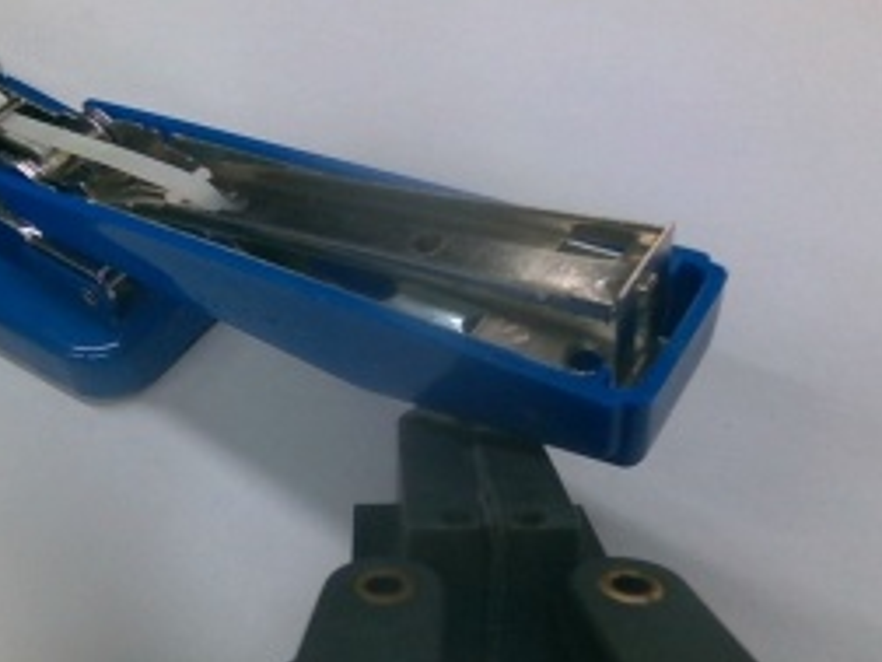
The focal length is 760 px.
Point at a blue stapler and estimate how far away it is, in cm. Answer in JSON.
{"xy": [96, 229], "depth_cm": 11.5}
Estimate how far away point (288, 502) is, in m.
0.12
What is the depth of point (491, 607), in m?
0.07
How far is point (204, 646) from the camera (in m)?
0.11
